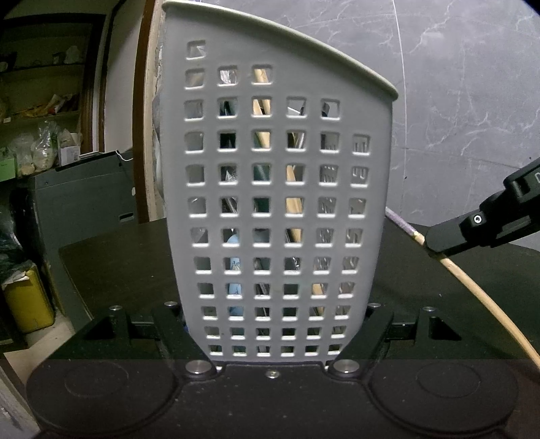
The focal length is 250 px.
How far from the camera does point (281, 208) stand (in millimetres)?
80

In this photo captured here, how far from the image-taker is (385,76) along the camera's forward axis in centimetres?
40.4

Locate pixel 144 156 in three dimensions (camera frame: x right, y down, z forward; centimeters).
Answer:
(-39.0, -24.5, 68.9)

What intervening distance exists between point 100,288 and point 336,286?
0.745ft

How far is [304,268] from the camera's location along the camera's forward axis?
0.088 metres

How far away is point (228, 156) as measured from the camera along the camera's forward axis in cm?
7.2

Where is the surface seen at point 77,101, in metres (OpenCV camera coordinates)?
(-1.358, -0.942, 1.202)

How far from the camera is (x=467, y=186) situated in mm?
373

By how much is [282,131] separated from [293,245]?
0.123 feet

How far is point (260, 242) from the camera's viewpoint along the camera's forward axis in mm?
85

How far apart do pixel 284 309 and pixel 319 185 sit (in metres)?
0.049

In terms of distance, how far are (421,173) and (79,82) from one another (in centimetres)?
203.6

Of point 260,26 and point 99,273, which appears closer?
point 260,26

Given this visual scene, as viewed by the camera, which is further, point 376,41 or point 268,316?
point 376,41

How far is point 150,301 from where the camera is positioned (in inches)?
7.49

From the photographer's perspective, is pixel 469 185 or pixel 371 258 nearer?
pixel 371 258

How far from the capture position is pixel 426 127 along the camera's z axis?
39.3 centimetres

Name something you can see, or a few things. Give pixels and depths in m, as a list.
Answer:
- grey perforated caddy [280, 189]: 0.077 m
- dark worktop [114, 270]: 0.239 m
